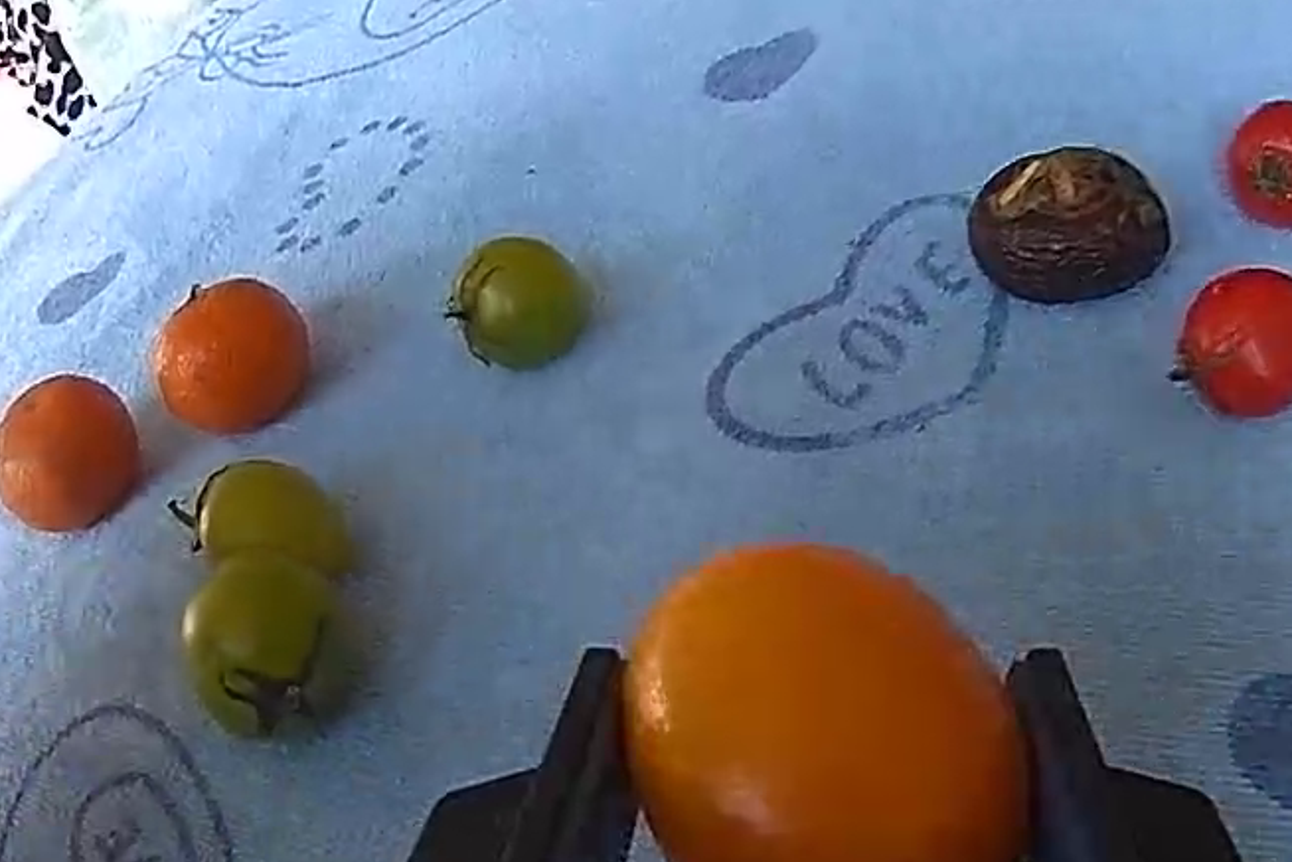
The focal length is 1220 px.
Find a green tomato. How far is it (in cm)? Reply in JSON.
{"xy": [512, 295], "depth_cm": 25.9}
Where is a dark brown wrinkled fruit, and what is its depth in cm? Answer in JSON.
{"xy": [1073, 224], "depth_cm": 23.8}
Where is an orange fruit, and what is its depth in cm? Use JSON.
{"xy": [820, 732], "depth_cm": 9.9}
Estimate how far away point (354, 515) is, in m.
0.248
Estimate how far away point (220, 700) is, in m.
0.193
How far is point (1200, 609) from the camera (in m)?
0.190
